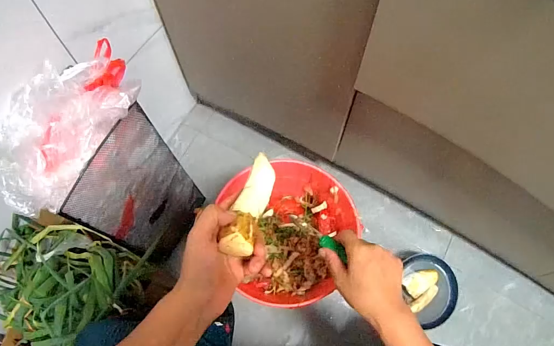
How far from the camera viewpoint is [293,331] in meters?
0.771

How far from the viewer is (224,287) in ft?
1.109

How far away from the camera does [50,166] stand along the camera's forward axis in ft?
1.327

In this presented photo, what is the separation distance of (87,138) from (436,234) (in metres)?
0.882

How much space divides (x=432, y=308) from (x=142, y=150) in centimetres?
75.1

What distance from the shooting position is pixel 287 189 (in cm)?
73.3

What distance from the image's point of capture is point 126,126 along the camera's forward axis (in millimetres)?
456

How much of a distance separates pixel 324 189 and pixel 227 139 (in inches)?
16.78

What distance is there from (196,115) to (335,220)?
0.587 meters

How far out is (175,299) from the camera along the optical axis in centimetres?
29.9

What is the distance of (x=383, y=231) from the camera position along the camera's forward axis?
0.915 meters

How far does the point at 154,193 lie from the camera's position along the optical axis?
61.7 centimetres

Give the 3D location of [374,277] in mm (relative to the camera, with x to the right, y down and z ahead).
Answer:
(120, 127, 383)

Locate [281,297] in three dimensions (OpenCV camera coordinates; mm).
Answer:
(6, 228, 581)

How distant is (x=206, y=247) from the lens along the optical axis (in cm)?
31.2

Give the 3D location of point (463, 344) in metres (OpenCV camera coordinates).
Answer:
(0.540, 0.485, 0.759)

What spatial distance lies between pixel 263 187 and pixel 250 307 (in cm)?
51.6
